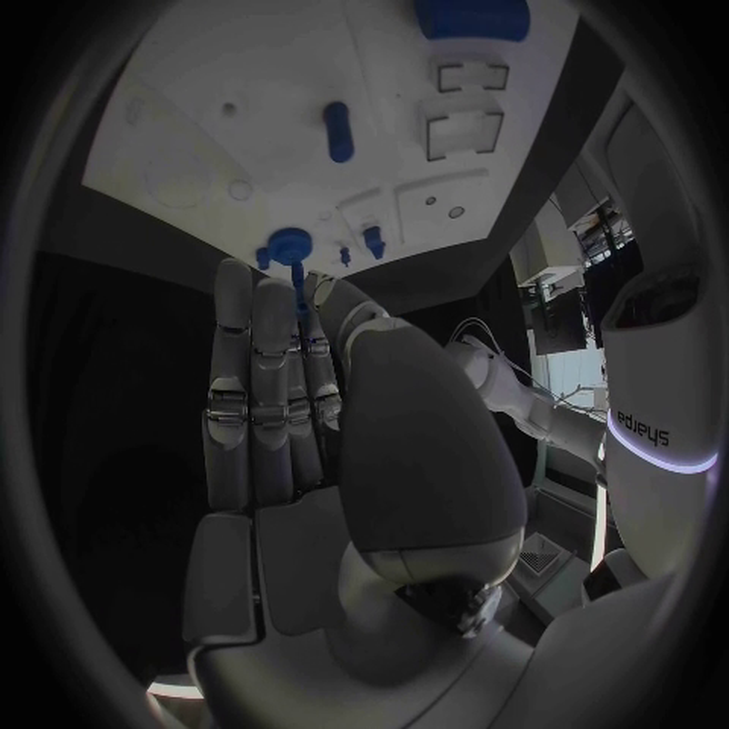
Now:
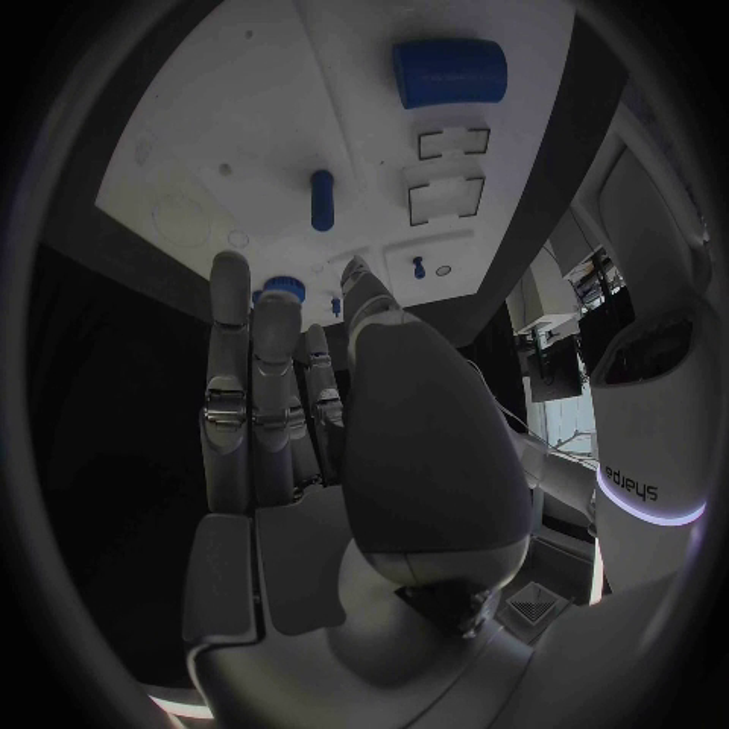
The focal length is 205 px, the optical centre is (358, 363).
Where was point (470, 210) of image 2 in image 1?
[487, 146]
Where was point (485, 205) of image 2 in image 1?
[502, 142]
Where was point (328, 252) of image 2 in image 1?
[337, 197]
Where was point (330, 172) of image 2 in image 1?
[345, 104]
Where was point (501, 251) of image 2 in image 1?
[514, 194]
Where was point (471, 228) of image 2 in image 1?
[485, 168]
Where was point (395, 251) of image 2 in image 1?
[408, 191]
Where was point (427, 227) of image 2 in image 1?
[442, 164]
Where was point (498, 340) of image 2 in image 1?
[504, 291]
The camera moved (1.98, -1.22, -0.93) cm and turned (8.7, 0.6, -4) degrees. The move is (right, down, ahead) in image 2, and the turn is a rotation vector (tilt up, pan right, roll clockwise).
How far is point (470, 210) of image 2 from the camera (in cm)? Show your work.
Same point in image 1: (487, 146)
Lens distortion: too large to triangulate
Depth by eye ≈ 15.3 cm
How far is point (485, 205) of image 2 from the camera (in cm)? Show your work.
Same point in image 1: (502, 142)
Lens distortion: too large to triangulate
Depth by eye ≈ 16.6 cm
